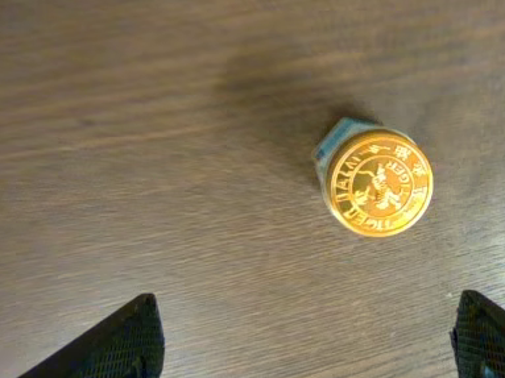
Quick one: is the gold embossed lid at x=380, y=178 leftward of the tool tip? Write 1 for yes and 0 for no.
0
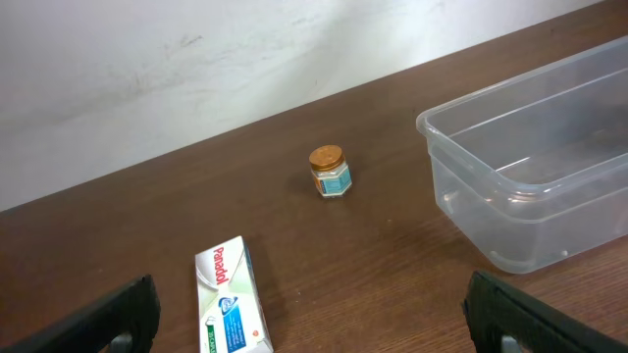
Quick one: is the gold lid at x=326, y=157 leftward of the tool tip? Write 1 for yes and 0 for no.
0
